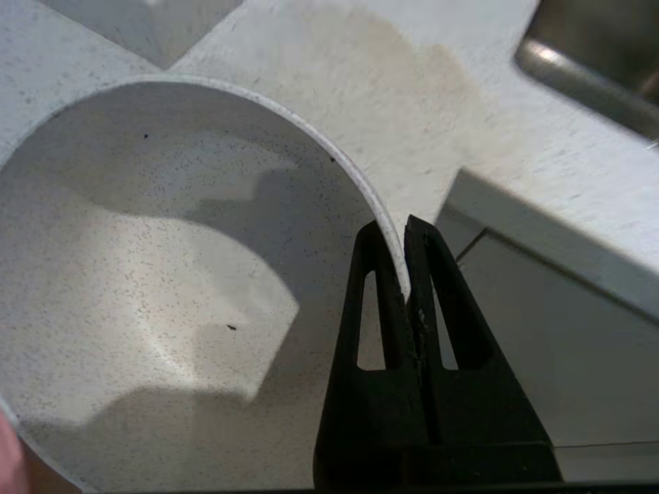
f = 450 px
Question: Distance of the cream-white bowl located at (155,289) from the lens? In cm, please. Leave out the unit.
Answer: 17.1

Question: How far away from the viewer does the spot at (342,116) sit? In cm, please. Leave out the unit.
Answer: 26.5

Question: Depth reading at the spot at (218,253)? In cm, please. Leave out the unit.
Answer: 17.6

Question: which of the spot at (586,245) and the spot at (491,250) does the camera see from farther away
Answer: spot at (491,250)

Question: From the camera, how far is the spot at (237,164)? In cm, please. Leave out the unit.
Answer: 15.8

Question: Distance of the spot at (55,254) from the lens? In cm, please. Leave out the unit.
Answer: 15.3

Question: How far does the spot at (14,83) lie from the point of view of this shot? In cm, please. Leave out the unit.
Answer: 24.3

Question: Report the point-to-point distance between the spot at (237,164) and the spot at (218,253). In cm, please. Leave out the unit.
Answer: 3.7

